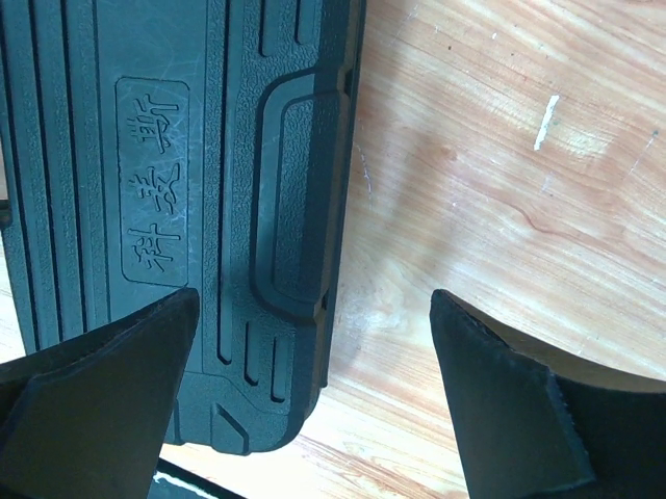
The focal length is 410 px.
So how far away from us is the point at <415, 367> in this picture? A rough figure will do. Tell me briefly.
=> The range from the camera to the point at <415, 367> is 237 mm.
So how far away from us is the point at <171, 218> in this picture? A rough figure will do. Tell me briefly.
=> The range from the camera to the point at <171, 218> is 158 mm.
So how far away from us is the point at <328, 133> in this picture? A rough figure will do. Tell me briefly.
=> The range from the camera to the point at <328, 133> is 143 mm.
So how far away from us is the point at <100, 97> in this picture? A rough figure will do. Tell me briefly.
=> The range from the camera to the point at <100, 97> is 149 mm.
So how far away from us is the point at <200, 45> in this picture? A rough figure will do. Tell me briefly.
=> The range from the camera to the point at <200, 45> is 139 mm.
